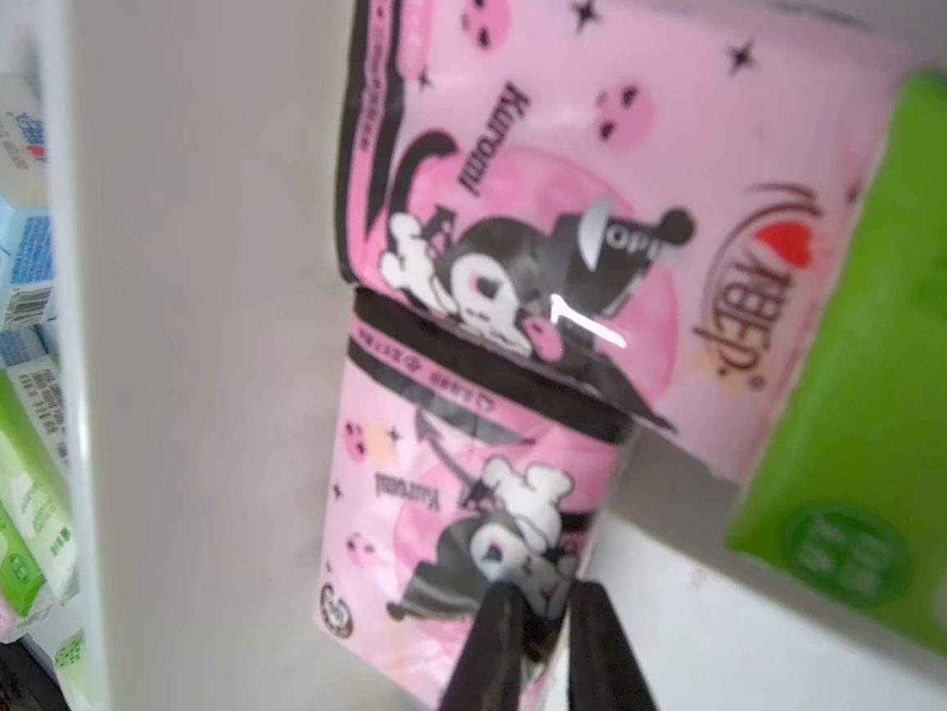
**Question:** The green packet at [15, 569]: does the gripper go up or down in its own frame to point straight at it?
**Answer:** Down

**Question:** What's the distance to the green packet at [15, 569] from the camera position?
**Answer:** 23.0 cm

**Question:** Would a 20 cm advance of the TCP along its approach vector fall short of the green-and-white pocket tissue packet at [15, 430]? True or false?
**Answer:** False

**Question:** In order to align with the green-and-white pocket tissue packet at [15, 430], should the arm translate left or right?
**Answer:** Left

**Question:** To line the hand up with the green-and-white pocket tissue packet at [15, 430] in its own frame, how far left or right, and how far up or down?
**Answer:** 18.7 cm to the left; 4.0 cm down

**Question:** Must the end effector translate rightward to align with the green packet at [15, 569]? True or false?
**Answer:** False

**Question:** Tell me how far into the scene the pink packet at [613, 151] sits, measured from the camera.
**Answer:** 6.4 cm

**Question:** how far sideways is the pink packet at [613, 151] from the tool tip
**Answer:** 0.9 cm to the right

